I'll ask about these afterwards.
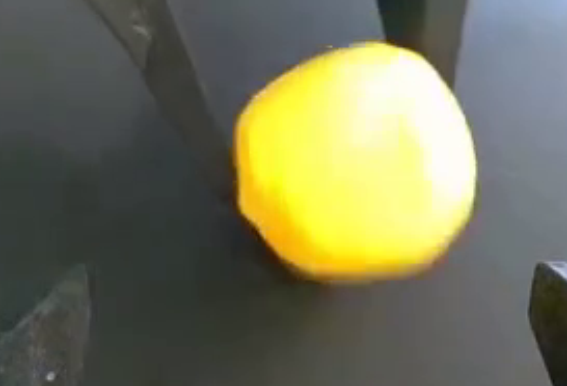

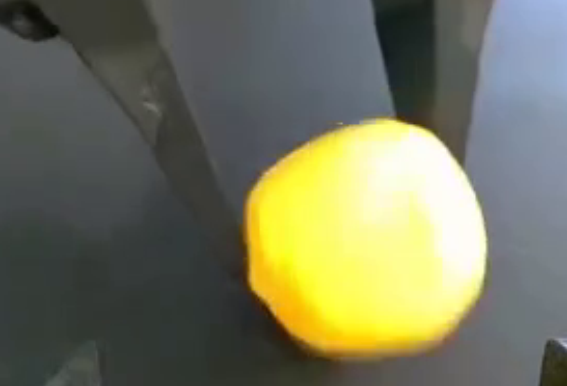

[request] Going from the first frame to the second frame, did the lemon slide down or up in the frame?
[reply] Down
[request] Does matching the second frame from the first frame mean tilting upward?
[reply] Yes
